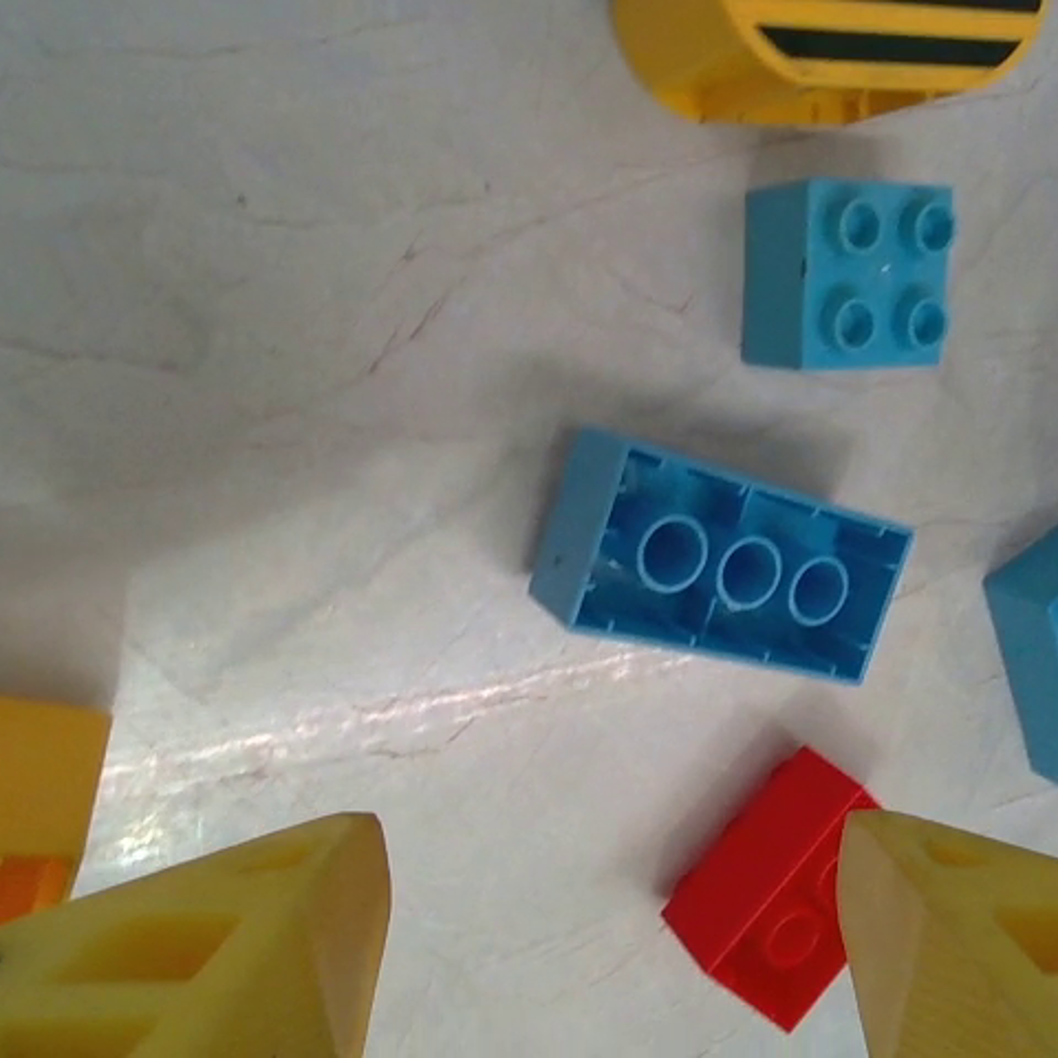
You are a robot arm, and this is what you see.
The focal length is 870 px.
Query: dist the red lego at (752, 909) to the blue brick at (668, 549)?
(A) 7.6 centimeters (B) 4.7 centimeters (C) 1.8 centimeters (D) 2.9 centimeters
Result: (A) 7.6 centimeters
